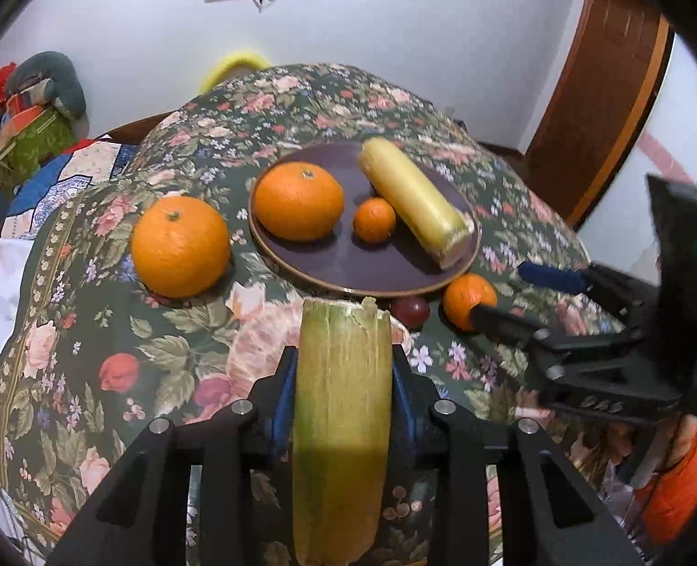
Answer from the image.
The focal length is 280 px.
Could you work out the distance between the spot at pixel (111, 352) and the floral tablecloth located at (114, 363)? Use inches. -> Around 0.3 inches
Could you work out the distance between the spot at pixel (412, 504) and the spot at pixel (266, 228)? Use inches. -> Around 7.4 inches
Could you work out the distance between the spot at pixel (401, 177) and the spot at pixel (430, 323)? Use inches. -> Around 4.1 inches
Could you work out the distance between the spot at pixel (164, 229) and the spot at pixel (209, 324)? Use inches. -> Around 2.5 inches
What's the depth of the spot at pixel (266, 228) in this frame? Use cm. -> Around 18.8 centimeters
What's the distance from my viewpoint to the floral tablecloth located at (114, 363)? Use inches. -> Around 4.5 inches
